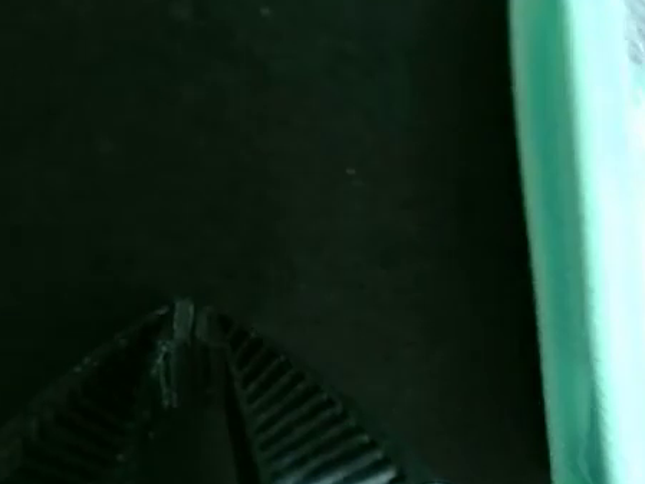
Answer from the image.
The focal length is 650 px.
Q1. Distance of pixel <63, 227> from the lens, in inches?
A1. Estimated at 5.7 in.

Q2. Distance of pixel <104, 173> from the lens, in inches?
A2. Estimated at 5.7 in.

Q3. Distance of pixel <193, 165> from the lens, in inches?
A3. Estimated at 5.8 in.

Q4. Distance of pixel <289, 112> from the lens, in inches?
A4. Estimated at 5.9 in.

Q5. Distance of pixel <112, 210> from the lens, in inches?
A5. Estimated at 5.7 in.

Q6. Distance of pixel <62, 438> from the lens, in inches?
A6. Estimated at 3.5 in.

